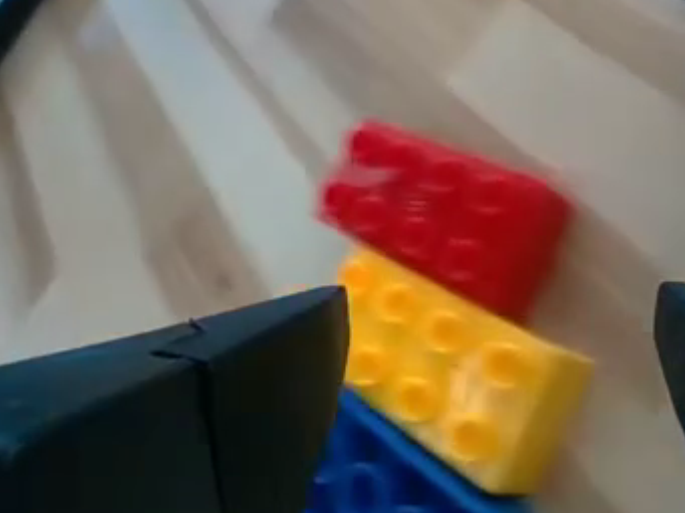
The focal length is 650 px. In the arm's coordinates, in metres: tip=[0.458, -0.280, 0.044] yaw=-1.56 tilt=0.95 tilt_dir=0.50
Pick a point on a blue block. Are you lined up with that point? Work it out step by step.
Blue block: pixel (396, 507)
Where the gripper would land if it went straight down: (575, 349)
Gap right in the image ≈ -0.038 m
Gap up in the image ≈ -0.030 m
Image right, in the arm's axes = (cos(yaw), sin(yaw)) = (cos(-1.56), sin(-1.56)) = (0.011, -1.000)
Image up, in the arm's axes = (-sin(yaw), cos(yaw)) = (1.000, 0.011)
Move = gap right × image right + gap up × image up = -0.038 × (0.011, -1.000) + (-0.030) × (1.000, 0.011) = (-0.030, 0.038) m
Target = tip + move = (0.458, -0.280) + (-0.030, 0.038) = (0.428, -0.242) m
Length of the move = √((-0.030)² + 0.038²) = 0.048 m
Lined up (within 0.02 m)? 0.048 ≥ 0.02, so no
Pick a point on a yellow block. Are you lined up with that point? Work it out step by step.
Yellow block: pixel (467, 379)
Where the gripper would land if it went straight down: (575, 349)
Gap right in the image ≈ -0.020 m
Gap up in the image ≈ -0.005 m
Image right, in the arm's axes = (cos(yaw), sin(yaw)) = (cos(-1.56), sin(-1.56)) = (0.011, -1.000)
Image up, in the arm's axes = (-sin(yaw), cos(yaw)) = (1.000, 0.011)
Move = gap right × image right + gap up × image up = -0.020 × (0.011, -1.000) + (-0.005) × (1.000, 0.011) = (-0.005, 0.020) m
Target = tip + move = (0.458, -0.280) + (-0.005, 0.020) = (0.453, -0.260) m
Length of the move = √((-0.005)² + 0.020²) = 0.021 m
Lined up (within 0.02 m)? 0.021 ≥ 0.02, so no
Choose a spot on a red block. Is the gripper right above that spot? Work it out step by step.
Red block: pixel (454, 214)
Where the gripper would land if it went straight down: (575, 349)
Gap right in the image ≈ -0.022 m
Gap up in the image ≈ 0.031 m
Image right, in the arm's axes = (cos(yaw), sin(yaw)) = (cos(-1.56), sin(-1.56)) = (0.011, -1.000)
Image up, in the arm's axes = (-sin(yaw), cos(yaw)) = (1.000, 0.011)
Move = gap right × image right + gap up × image up = -0.022 × (0.011, -1.000) + 0.031 × (1.000, 0.011) = (0.031, 0.022) m
Target = tip + move = (0.458, -0.280) + (0.031, 0.022) = (0.489, -0.258) m
Length of the move = √(0.031² + 0.022²) = 0.038 m
Lined up (within 0.02 m)? 0.038 ≥ 0.02, so no
